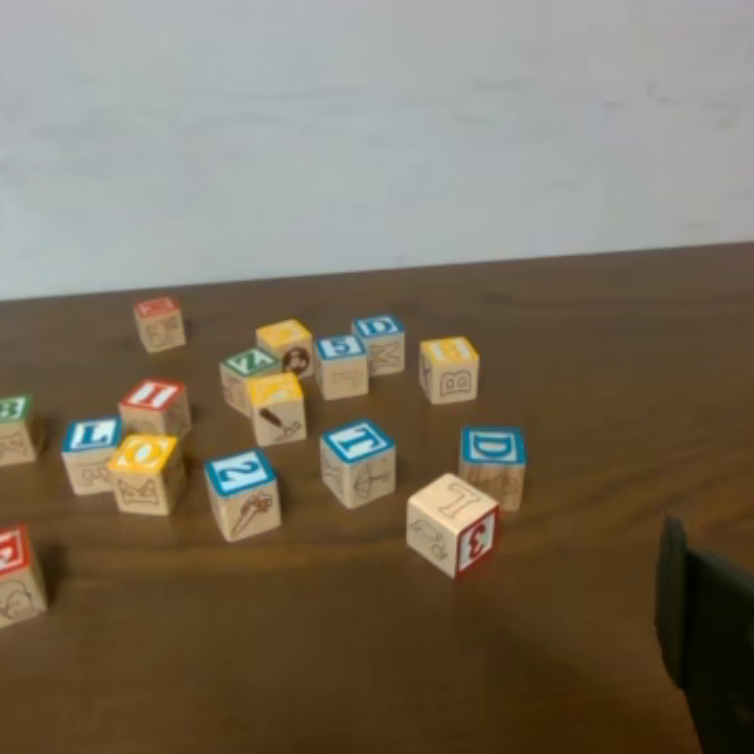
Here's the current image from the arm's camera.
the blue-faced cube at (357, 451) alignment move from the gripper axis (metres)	right 0.021, down 0.108
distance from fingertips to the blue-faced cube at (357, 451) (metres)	0.252
